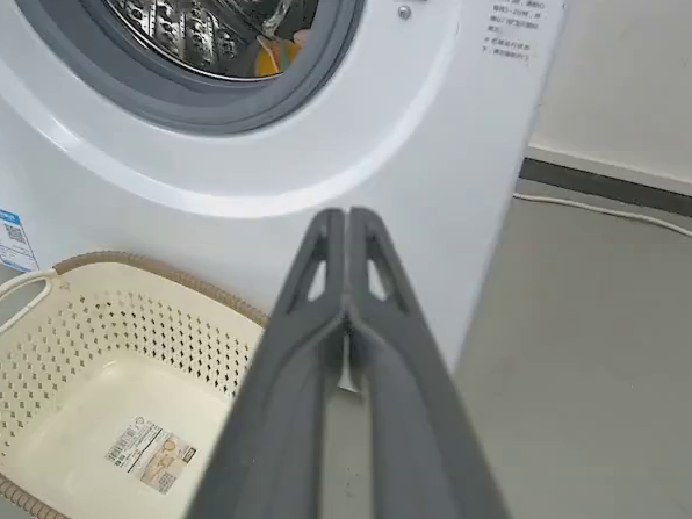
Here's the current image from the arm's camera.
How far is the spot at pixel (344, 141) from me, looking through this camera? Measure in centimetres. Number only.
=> 45.1
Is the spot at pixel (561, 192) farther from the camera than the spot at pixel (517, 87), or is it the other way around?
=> spot at pixel (561, 192)
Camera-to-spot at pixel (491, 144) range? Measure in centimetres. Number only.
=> 38.9
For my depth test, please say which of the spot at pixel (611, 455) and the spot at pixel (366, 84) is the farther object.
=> spot at pixel (611, 455)
